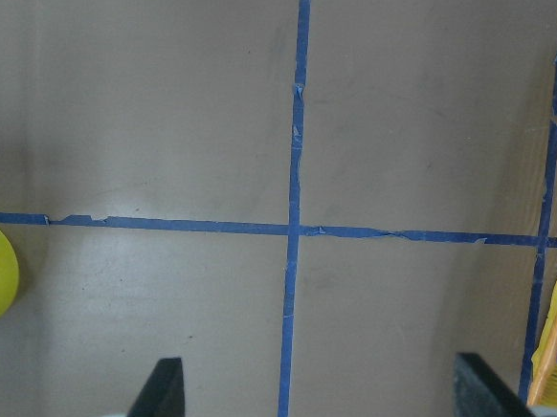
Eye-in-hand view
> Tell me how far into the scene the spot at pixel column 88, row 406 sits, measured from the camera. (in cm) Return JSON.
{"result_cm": 44.0}
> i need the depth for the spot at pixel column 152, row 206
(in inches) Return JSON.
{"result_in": 16.3}
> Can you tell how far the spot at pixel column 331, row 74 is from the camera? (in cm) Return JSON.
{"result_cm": 39.8}
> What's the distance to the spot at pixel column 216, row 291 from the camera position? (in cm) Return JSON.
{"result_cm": 42.4}
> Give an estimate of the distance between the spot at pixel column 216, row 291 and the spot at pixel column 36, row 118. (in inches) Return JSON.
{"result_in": 9.0}
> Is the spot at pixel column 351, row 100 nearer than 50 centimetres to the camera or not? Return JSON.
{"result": true}
